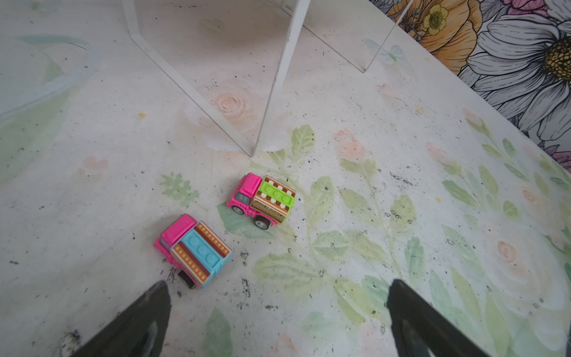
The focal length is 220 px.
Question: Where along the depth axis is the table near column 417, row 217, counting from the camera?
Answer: 259 mm

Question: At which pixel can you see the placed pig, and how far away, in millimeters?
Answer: Not in frame

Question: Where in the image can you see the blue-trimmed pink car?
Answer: column 194, row 249

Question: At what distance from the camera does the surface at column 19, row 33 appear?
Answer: 206 mm

